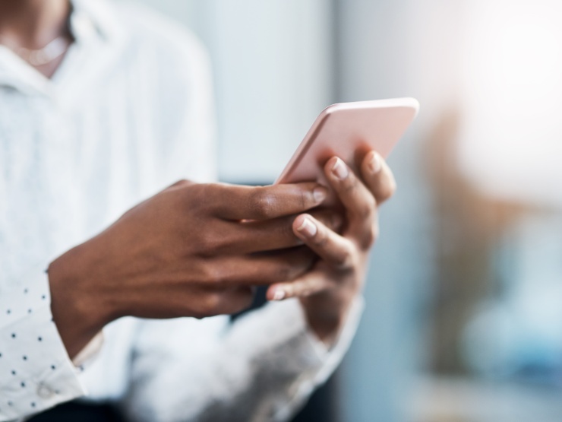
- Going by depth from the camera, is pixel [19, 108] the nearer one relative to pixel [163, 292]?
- Nope.
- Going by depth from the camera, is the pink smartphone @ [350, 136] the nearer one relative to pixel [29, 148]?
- Yep.
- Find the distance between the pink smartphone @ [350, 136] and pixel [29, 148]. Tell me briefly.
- Roughly 10.5 inches in a straight line.
